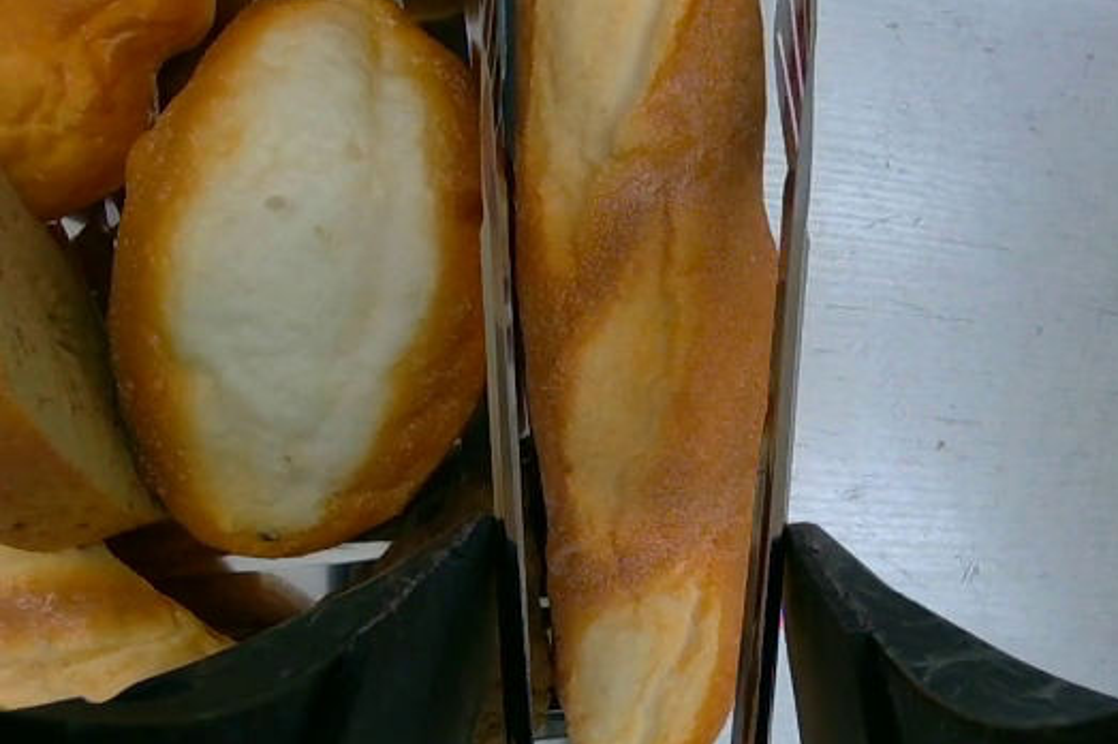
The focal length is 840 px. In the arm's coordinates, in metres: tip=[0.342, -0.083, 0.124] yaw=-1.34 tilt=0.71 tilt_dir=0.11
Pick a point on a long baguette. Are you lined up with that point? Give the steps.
Long baguette: at (644, 334)
Going straight down, the gripper lands at: (625, 472)
Offset right in the image: about 0.005 m
Offset up in the image: about 0.034 m
Image right, in the arm's axes = (cos(yaw), sin(yaw)) = (cos(-1.34), sin(-1.34)) = (0.229, -0.973)
Image up, in the arm's axes = (-sin(yaw), cos(yaw)) = (0.973, 0.229)
Move = offset right * image right + offset up * image up = 0.005 * (0.229, -0.973) + 0.034 * (0.973, 0.229) = (0.034, 0.003) m
New position = tip + move = (0.342, -0.083) + (0.034, 0.003) = (0.376, -0.080) m
Length of the move = sqrt(0.034^2 + 0.003^2) = 0.034 m
Lined up (within 0.02 m)? 0.034 >= 0.02, so no
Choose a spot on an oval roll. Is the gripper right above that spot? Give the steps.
Oval roll: at (302, 270)
Going straight down, the gripper lands at: (625, 472)
Offset right in the image: about -0.070 m
Offset up in the image: about 0.048 m
Image right, in the arm's axes = (cos(yaw), sin(yaw)) = (cos(-1.34), sin(-1.34)) = (0.229, -0.973)
Image up, in the arm's axes = (-sin(yaw), cos(yaw)) = (0.973, 0.229)
Move = offset right * image right + offset up * image up = -0.070 * (0.229, -0.973) + 0.048 * (0.973, 0.229) = (0.031, 0.079) m
New position = tip + move = (0.342, -0.083) + (0.031, 0.079) = (0.373, -0.004) m
Length of the move = sqrt(0.031^2 + 0.079^2) = 0.085 m
Lined up (within 0.02 m)? 0.085 >= 0.02, so no
